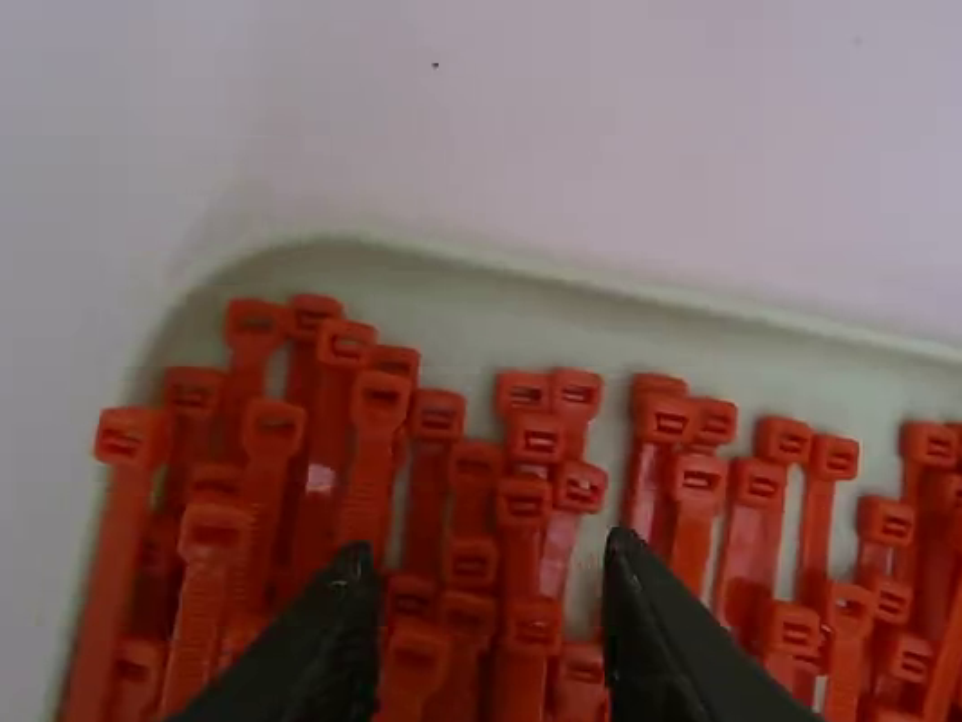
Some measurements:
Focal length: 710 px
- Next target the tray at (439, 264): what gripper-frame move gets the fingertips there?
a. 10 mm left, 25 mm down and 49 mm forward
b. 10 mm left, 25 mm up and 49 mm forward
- b
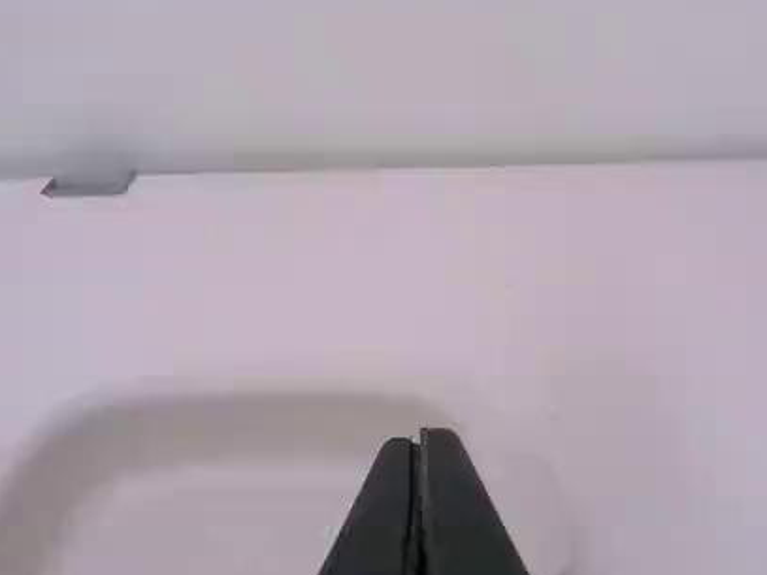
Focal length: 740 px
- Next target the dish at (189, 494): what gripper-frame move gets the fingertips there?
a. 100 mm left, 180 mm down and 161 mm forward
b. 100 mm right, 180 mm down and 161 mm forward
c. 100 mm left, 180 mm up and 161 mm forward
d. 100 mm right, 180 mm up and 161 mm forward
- a
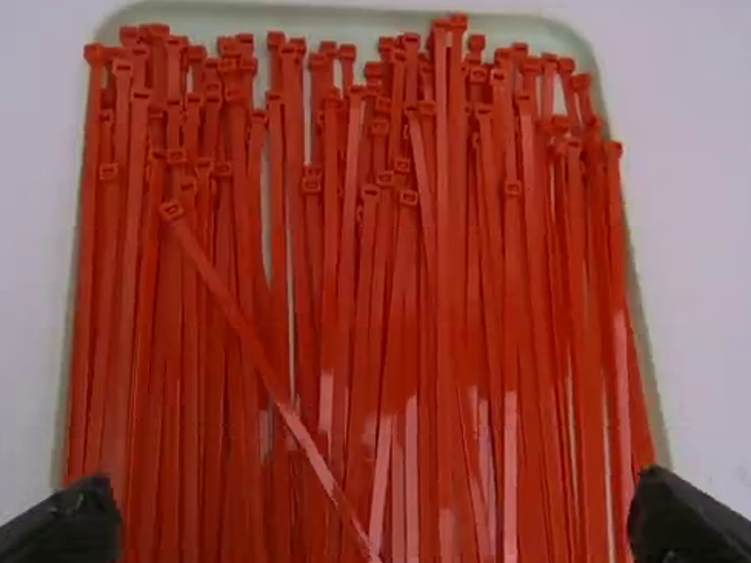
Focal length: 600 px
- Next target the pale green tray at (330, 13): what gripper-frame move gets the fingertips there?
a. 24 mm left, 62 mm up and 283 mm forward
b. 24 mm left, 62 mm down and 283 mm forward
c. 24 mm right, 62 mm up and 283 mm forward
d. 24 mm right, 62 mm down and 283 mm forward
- a
